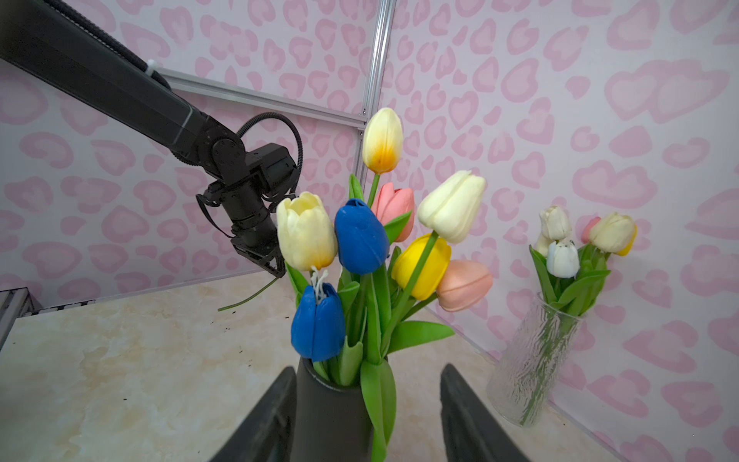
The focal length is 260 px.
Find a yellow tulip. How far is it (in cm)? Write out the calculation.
Location: (309, 247)
Edges: (295, 199), (314, 266)
Size in the image = √((314 - 295)² + (266 - 199)²) = 70 px
Actual size ≈ 3.8 cm
Distance = focal length · actual size / size in the image = 260 · 3.8 / 70 = 14.1 cm
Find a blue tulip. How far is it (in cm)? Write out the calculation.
Location: (360, 230)
Edges: (356, 199), (367, 273)
Size in the image = √((367 - 356)² + (273 - 199)²) = 75 px
Actual size ≈ 4.2 cm
Distance = focal length · actual size / size in the image = 260 · 4.2 / 75 = 14.6 cm
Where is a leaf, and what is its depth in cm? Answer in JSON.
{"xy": [414, 332], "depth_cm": 19.5}
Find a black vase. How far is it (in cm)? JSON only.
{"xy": [332, 434], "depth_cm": 19.3}
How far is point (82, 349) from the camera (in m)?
0.396
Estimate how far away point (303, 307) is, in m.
0.148
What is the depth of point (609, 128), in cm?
41.2
